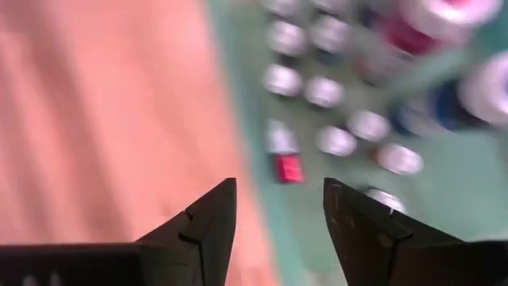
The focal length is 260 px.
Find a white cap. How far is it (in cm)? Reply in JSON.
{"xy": [399, 160], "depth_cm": 17.7}
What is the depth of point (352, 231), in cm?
7.8
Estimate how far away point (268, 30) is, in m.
0.208
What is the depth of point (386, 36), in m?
0.141
